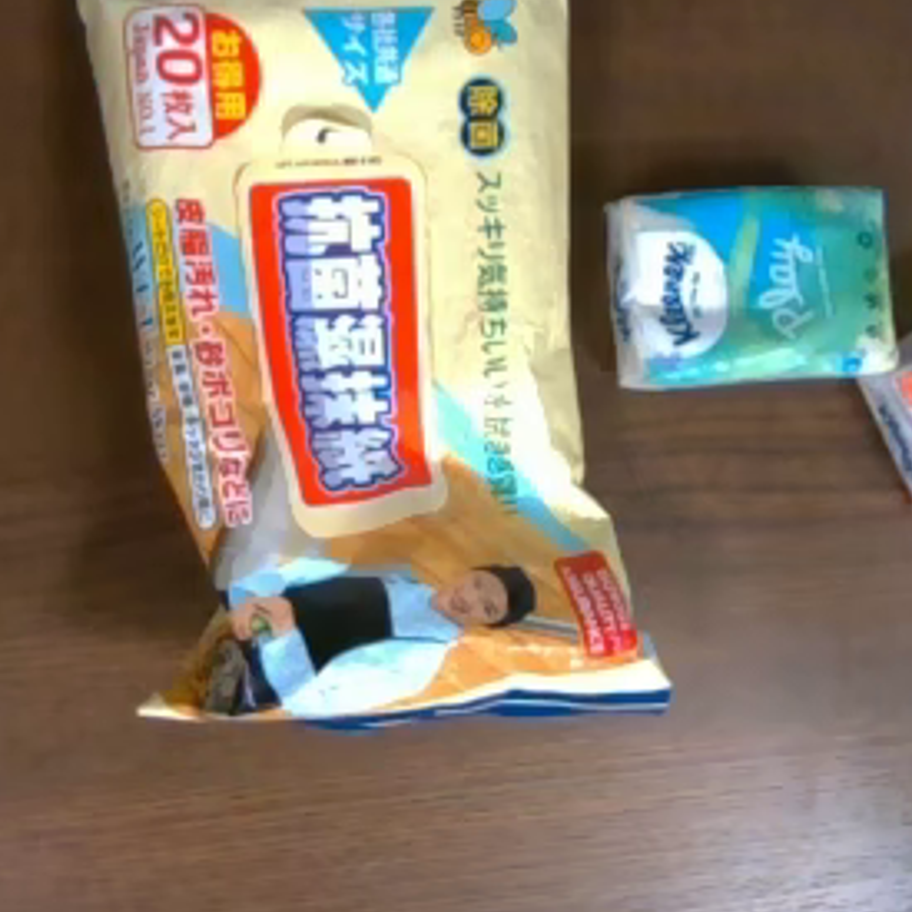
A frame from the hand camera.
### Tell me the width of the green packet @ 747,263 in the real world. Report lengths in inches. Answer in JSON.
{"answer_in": 2.1}

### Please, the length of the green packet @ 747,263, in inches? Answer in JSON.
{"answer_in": 3.0}

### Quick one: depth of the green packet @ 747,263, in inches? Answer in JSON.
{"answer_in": 11.7}

